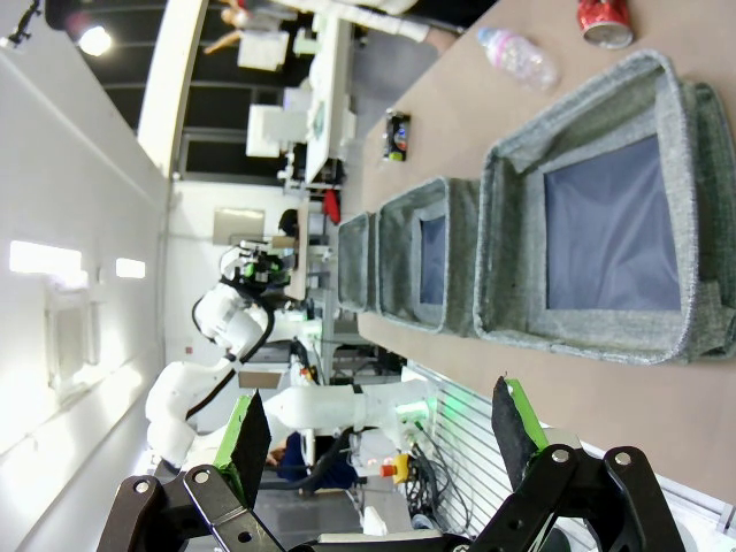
Locate the red can and estimate the distance from the camera (centimetres).

column 604, row 20, 28.3 cm

Could you estimate how far the surface at column 439, row 388 is from the camera? In centimetres, please.

Approximately 101.1 cm.

